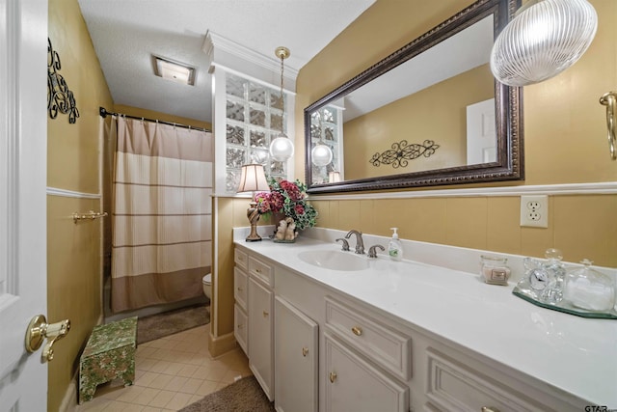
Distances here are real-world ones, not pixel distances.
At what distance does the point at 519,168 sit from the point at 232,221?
1.63 meters

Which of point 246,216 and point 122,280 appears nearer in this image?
point 246,216

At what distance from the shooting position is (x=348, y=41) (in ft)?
4.97

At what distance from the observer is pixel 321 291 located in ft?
2.69

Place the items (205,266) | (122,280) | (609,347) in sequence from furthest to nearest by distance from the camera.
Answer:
(205,266) → (122,280) → (609,347)

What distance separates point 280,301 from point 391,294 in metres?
0.58

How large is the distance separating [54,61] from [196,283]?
208 cm

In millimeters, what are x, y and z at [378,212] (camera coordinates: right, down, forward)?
(411, 40, 1294)

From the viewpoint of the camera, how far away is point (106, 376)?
1298 mm

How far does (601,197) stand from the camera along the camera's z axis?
0.65 m

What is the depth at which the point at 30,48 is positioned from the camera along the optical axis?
17.3 inches

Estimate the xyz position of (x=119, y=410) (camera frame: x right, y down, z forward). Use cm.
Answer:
(-104, 113, 121)

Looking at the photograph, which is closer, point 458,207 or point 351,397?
point 351,397

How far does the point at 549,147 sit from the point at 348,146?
92 centimetres

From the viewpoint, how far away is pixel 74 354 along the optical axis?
131 cm

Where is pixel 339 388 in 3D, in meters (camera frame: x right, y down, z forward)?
(0.10, 0.61, 0.74)

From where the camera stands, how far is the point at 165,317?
219 centimetres

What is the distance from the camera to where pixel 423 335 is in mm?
517

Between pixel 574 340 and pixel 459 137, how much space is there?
30.1 inches

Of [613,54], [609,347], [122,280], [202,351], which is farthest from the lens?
[122,280]

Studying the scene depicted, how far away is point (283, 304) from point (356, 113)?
1196 mm

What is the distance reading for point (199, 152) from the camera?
8.09ft
